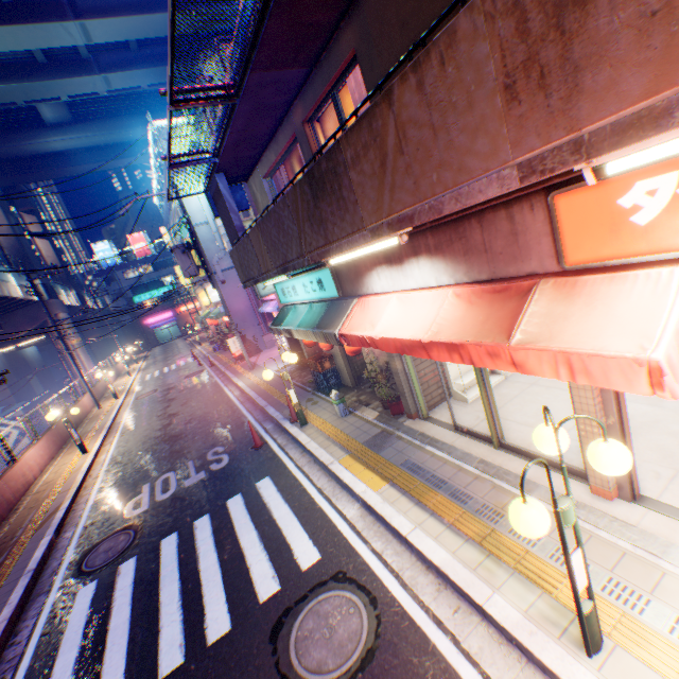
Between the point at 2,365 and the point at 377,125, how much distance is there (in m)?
53.2

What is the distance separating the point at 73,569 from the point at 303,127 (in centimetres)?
1056

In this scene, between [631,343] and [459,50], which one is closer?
[459,50]

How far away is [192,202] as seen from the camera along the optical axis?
811 inches

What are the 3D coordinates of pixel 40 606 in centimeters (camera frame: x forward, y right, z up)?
(655, -577, -515)

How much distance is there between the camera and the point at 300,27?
478 centimetres

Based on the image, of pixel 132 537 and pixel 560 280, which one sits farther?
pixel 132 537

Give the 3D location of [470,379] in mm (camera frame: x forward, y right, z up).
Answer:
(8000, 3088, -938)

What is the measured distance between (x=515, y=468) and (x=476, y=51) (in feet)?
18.3

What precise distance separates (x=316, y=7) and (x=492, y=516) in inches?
291

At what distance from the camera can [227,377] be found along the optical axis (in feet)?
65.0

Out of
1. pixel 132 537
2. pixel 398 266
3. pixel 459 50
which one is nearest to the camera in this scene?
pixel 459 50

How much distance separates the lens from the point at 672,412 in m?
5.61

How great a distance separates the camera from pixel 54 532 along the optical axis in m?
8.75

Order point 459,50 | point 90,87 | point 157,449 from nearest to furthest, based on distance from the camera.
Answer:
point 459,50, point 157,449, point 90,87

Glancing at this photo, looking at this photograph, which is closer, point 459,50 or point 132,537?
point 459,50

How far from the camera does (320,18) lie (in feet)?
15.6

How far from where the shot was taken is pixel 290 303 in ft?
35.7

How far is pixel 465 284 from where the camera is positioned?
184 inches

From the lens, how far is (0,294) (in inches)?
923

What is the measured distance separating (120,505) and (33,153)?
43.4 m

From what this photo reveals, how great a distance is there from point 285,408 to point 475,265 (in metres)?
8.60

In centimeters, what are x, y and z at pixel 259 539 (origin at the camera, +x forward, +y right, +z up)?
(631, -149, -372)
